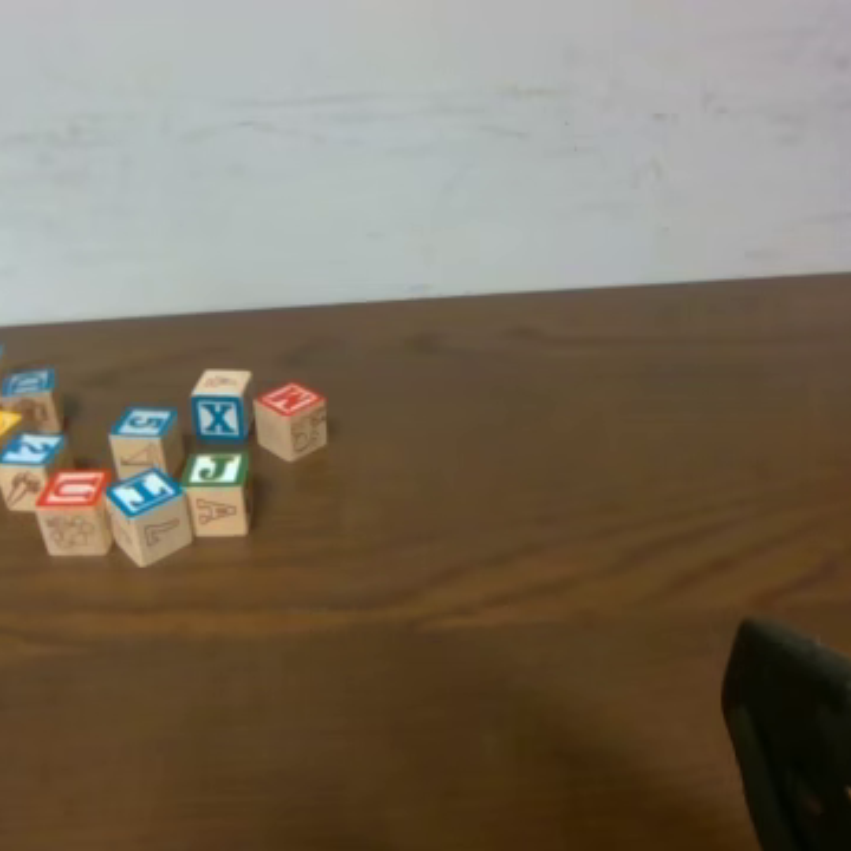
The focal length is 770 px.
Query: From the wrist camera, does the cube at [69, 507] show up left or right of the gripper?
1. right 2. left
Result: 2. left
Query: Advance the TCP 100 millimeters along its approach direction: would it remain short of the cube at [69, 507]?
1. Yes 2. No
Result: 1. Yes
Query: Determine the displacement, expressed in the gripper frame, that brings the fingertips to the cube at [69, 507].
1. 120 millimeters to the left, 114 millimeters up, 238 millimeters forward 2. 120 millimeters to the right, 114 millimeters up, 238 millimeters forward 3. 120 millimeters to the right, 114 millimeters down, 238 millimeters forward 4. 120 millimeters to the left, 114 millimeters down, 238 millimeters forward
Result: 4. 120 millimeters to the left, 114 millimeters down, 238 millimeters forward
